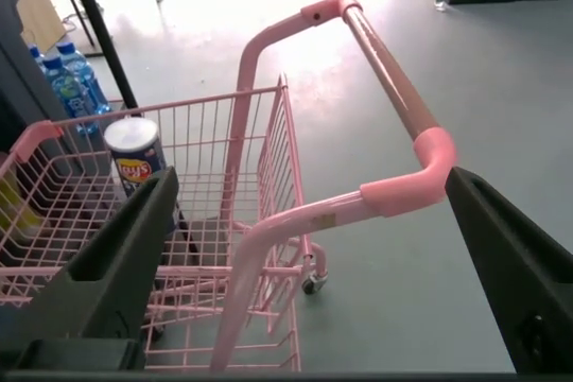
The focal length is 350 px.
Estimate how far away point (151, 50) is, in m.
2.506
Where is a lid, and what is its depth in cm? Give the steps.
Position in the image: (129, 134)
Edges: (105, 141), (157, 128)
Size in pixels = √((157 - 105)² + (141 - 128)²) = 54 px
Actual size ≈ 6.6 cm
Depth = focal length × actual size / size in pixels = 350 × 6.6 / 54 = 42.8 cm
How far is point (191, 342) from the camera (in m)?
0.929
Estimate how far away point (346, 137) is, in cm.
170.2
